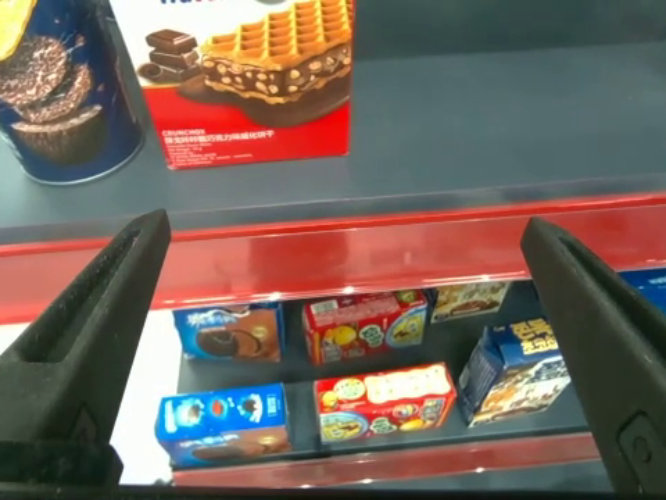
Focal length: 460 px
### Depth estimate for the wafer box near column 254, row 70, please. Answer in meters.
0.19 m, roughly.

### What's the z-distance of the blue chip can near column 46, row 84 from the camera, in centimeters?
Around 19 cm.

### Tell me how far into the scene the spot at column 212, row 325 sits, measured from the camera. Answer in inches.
Roughly 20 in.

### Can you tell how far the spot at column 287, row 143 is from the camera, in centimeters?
22 cm.

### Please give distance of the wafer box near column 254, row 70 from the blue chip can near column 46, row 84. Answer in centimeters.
Somewhere around 9 cm.

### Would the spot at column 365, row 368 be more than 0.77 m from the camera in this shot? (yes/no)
No.

